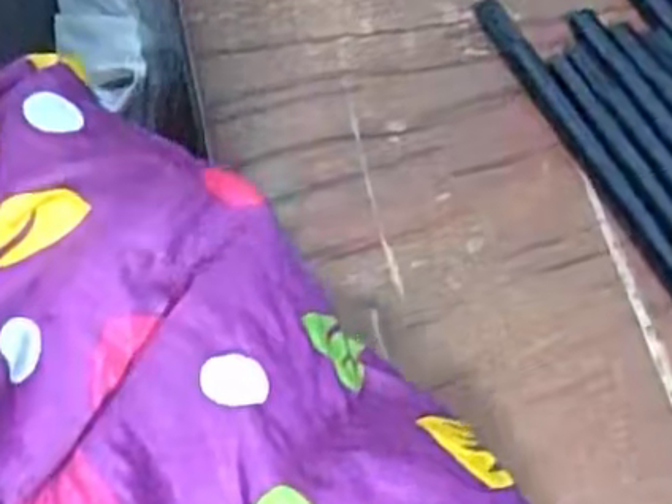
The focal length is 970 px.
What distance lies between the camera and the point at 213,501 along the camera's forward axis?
212 mm

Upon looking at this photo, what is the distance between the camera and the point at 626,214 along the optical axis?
406 millimetres

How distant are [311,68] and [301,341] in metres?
0.204

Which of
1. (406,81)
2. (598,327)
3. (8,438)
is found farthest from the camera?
(406,81)

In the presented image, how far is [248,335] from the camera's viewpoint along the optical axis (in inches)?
9.47

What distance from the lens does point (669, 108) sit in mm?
438

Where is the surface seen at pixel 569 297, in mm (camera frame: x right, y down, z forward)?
(93, 18, 385)

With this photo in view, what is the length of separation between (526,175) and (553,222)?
0.086ft

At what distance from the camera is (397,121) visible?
42.1 cm

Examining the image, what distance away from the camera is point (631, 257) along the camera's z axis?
0.395 m

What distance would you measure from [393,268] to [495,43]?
0.417 ft

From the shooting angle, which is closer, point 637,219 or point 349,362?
point 349,362

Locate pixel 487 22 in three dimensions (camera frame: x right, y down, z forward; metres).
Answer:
(0.070, -0.106, 0.445)

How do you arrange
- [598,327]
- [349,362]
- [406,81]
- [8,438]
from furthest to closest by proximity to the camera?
[406,81]
[598,327]
[349,362]
[8,438]

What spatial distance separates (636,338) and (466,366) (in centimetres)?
7.0

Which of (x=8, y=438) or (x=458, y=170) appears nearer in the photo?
(x=8, y=438)

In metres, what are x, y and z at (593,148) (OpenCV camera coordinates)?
(0.112, -0.045, 0.419)

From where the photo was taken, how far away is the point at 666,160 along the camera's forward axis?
0.423 metres

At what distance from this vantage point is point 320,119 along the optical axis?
417mm

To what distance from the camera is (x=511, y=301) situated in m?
0.382

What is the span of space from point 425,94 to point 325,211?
7.7cm

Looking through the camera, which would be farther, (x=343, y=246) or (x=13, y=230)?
(x=343, y=246)

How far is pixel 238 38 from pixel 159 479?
0.863 ft
